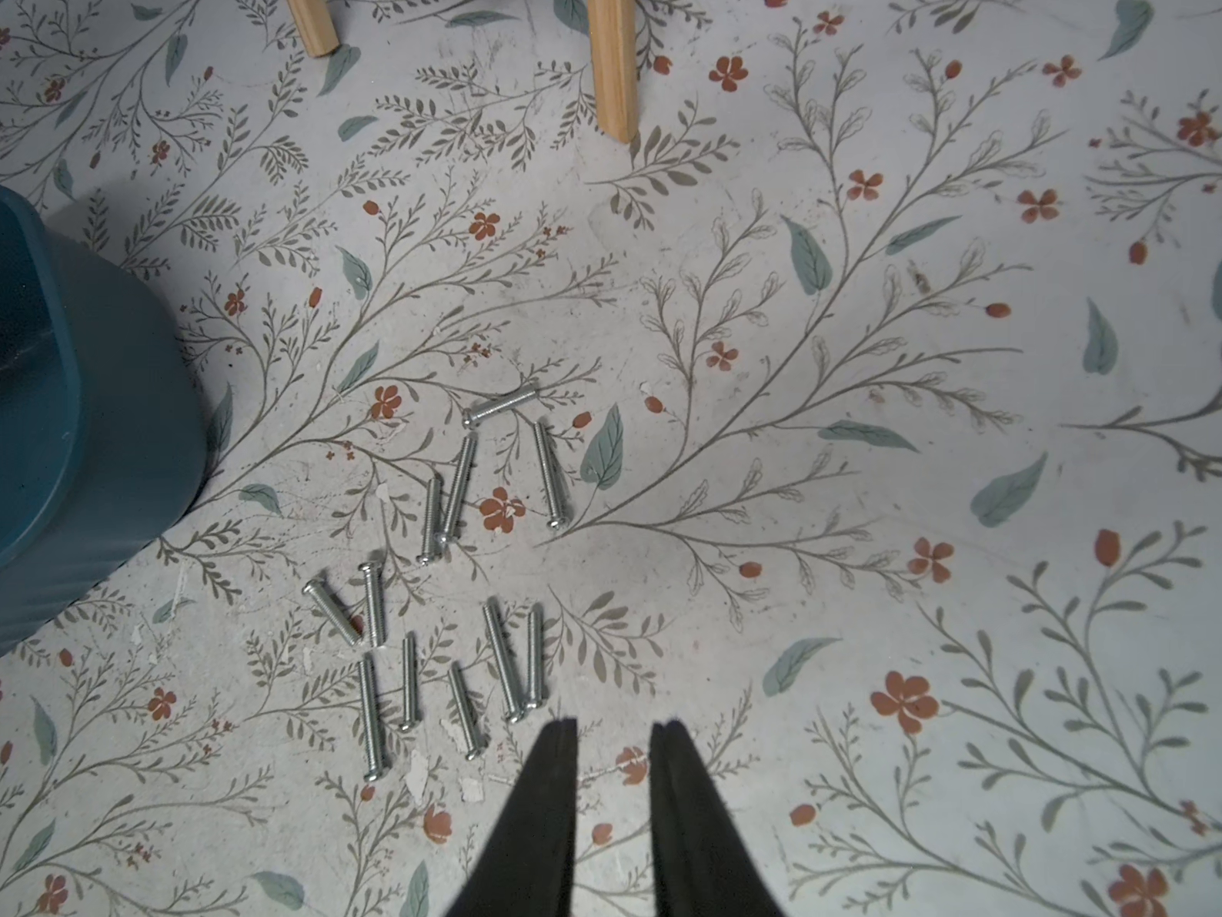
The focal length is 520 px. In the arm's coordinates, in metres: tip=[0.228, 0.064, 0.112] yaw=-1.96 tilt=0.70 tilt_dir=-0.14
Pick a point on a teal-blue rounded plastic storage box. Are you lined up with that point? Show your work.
Teal-blue rounded plastic storage box: pixel (21, 479)
Spot straight below the gripper: (679, 657)
Offset right in the image: about -0.349 m
Offset up in the image: about 0.073 m
Image right, in the arm's axes = (cos(yaw), sin(yaw)) = (cos(-1.96), sin(-1.96)) = (-0.379, -0.925)
Image up, in the arm's axes = (-sin(yaw), cos(yaw)) = (0.925, -0.379)
Move = offset right * image right + offset up * image up = -0.349 * (-0.379, -0.925) + 0.073 * (0.925, -0.379) = (0.200, 0.295) m
Target = tip + move = (0.228, 0.064) + (0.200, 0.295) = (0.428, 0.359) m
Distance to move = sqrt(0.200^2 + 0.295^2) = 0.356 m
Lined up (within 0.02 m)? 0.356 >= 0.02, so no
